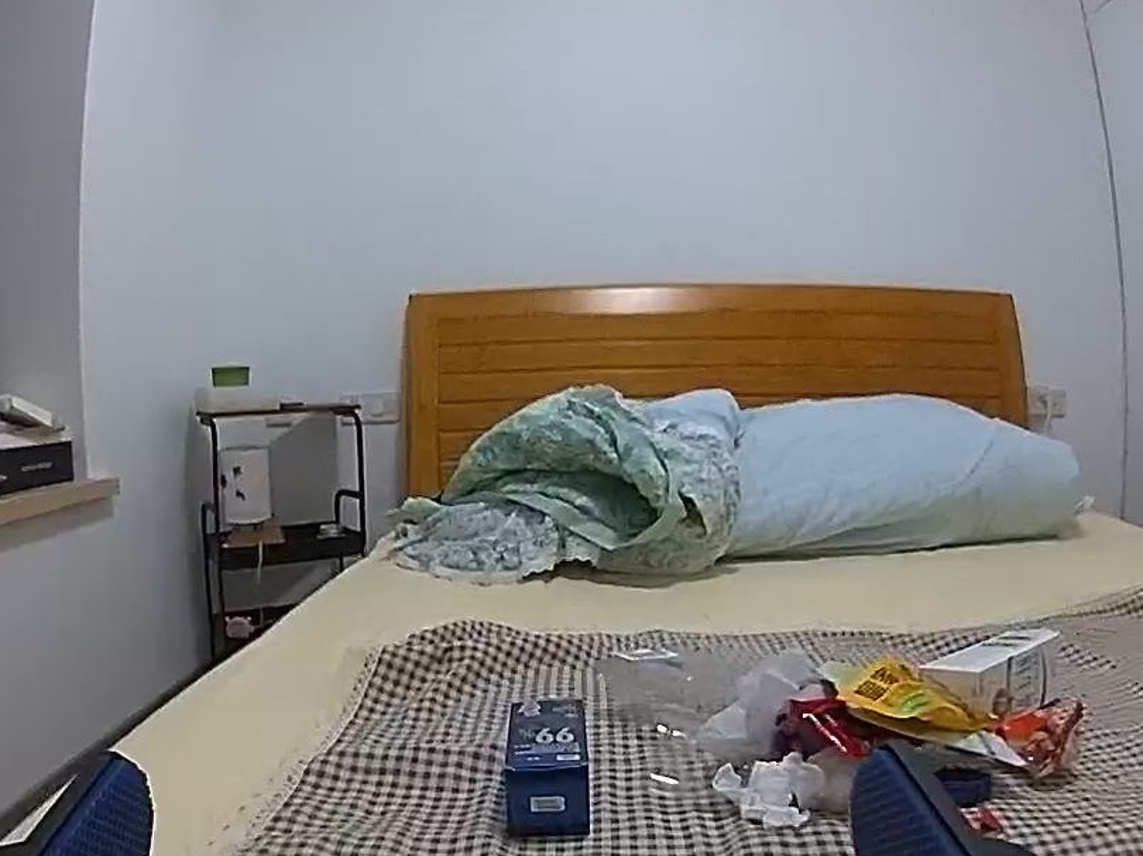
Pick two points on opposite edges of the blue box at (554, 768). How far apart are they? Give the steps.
Real size ~ 5.9 cm
Endpoints: (503, 768), (589, 768)
Apparent size = 589 - 503 = 86 px
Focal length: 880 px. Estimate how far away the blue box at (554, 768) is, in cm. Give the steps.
Distance from the camera = focal length * real size / apparent size = 880 * 5.9 / 86 = 60.4 cm
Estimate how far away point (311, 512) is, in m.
2.282
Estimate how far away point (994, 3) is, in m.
2.088
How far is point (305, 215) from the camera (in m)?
2.303
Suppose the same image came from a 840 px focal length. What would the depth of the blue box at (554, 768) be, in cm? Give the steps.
Distance from the camera = focal length * real size / apparent size = 840 * 5.9 / 86 = 57.6 cm
